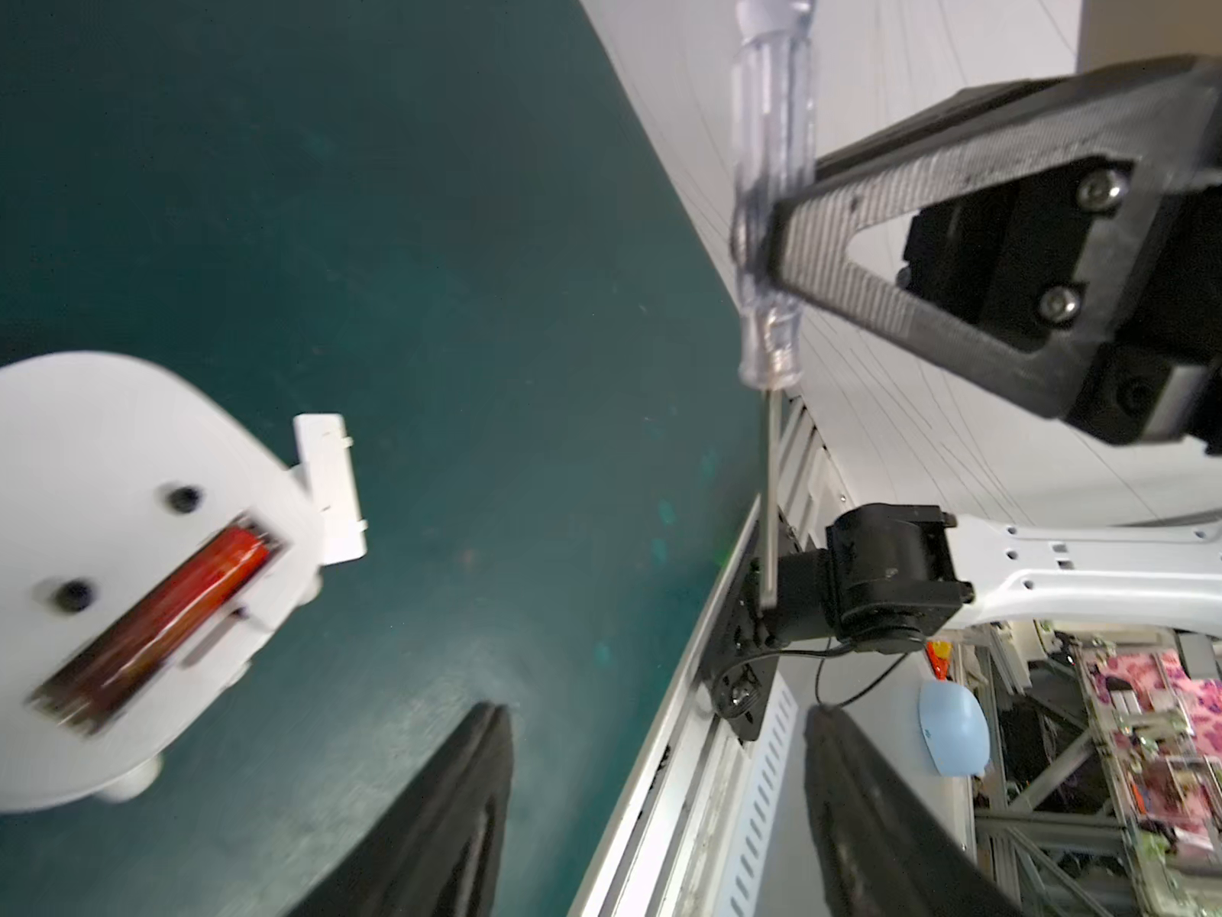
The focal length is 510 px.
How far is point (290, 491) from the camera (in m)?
0.163
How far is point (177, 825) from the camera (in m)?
0.147
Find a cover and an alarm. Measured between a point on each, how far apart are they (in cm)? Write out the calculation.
Cover: at (331, 484), depth ≈ 20.4 cm
Alarm: at (52, 491), depth ≈ 12.3 cm
Difference across the image ≈ 1.6 cm
Depth difference = 20.4 − 12.3 = 8.1 cm
Distance = √(difference across the image² + depth difference²) = √(1.6² + 8.1²) = 8.3 cm
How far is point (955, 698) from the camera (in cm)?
64.2
